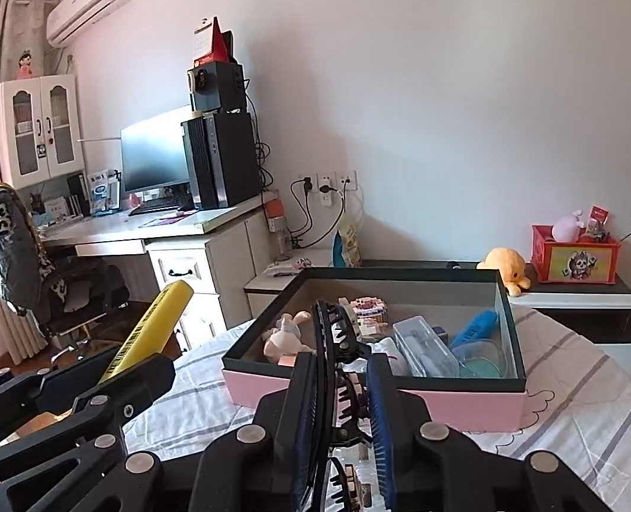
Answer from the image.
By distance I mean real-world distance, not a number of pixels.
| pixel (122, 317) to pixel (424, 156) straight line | 6.5 feet |
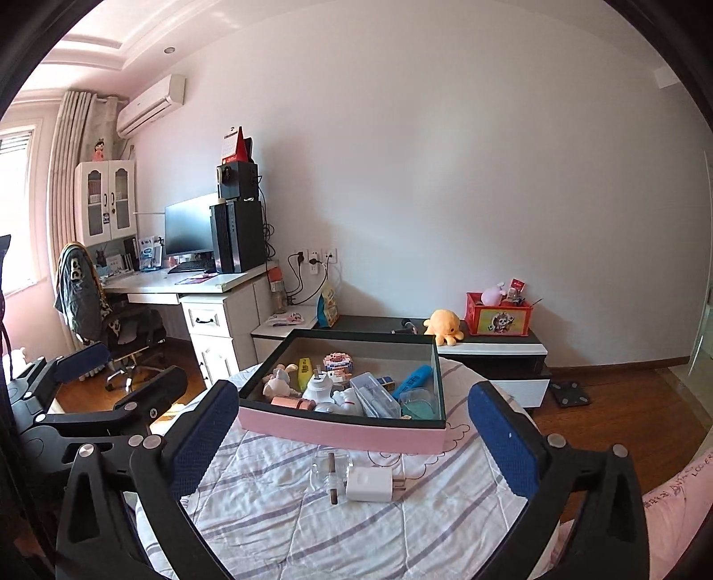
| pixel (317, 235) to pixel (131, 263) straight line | 5.9 feet |
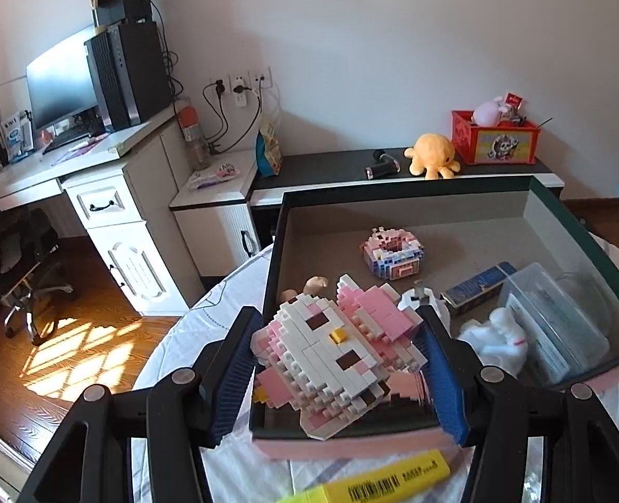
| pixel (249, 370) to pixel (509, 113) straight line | 4.6 feet |
